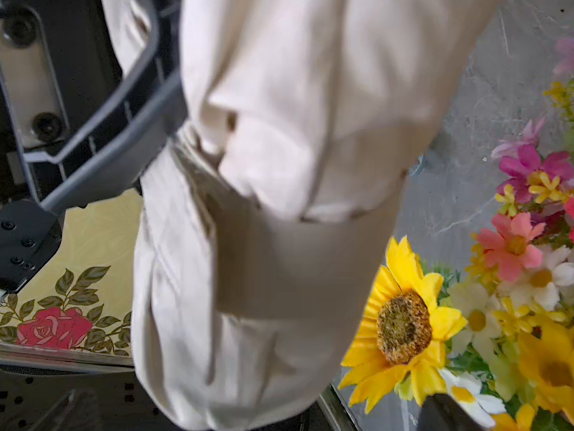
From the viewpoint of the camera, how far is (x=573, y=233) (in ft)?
0.606

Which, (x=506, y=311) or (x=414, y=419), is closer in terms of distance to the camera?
(x=506, y=311)

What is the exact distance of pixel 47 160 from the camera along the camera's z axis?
10.0 cm

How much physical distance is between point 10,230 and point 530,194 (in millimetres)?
252

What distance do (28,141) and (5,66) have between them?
1.7cm

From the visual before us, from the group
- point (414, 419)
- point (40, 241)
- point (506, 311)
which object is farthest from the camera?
point (414, 419)

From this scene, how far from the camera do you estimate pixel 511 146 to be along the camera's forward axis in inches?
8.61

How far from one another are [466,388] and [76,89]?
0.180 meters

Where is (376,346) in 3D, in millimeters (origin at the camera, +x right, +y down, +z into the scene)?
(38, 53, 198)

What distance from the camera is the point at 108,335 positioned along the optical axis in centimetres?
65.5

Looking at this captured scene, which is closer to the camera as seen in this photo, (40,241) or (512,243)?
(512,243)

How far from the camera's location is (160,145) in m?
0.086

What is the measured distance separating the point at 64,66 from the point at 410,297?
0.513 feet

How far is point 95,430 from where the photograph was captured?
99 millimetres

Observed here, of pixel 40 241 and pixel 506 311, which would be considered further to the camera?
pixel 40 241

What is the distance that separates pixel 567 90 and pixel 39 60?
0.721ft

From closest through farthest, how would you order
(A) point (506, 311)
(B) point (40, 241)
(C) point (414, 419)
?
1. (A) point (506, 311)
2. (B) point (40, 241)
3. (C) point (414, 419)

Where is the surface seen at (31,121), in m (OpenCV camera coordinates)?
(-0.064, -0.022, 0.099)

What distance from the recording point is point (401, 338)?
190 millimetres

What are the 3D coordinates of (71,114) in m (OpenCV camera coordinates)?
(-0.054, -0.023, 0.099)

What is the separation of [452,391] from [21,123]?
0.604 feet

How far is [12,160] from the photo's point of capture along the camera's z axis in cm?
11.4

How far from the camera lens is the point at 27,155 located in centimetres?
9.9
